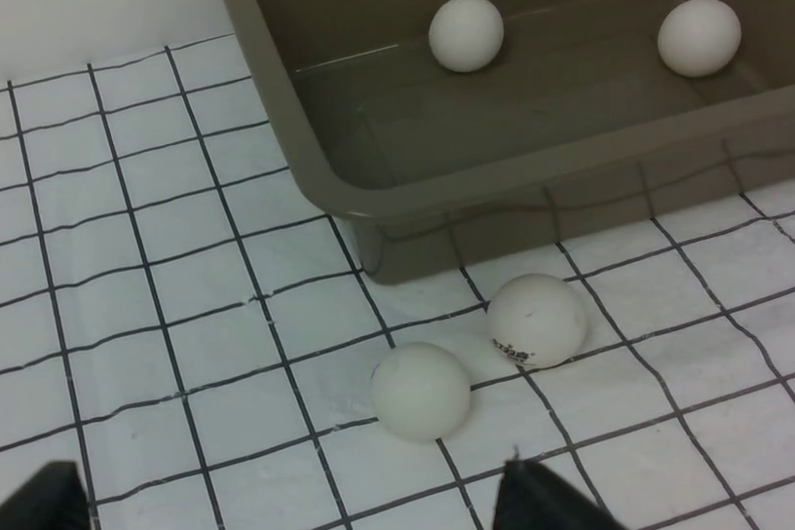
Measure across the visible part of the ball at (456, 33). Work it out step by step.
True span ≈ 4.0 cm
Opposite edges: (429, 33), (503, 33)
Apparent span = 503 - 429 = 74 px
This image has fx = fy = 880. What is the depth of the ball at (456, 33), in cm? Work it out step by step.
Distance from the camera = focal length · true span / apparent span = 880 · 4.0 / 74 = 47.6 cm
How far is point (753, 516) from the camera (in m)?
0.337
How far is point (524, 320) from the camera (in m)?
0.359
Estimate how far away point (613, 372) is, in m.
0.380
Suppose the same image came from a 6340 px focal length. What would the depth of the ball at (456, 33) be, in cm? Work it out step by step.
Distance from the camera = focal length · true span / apparent span = 6340 · 4.0 / 74 = 342.7 cm
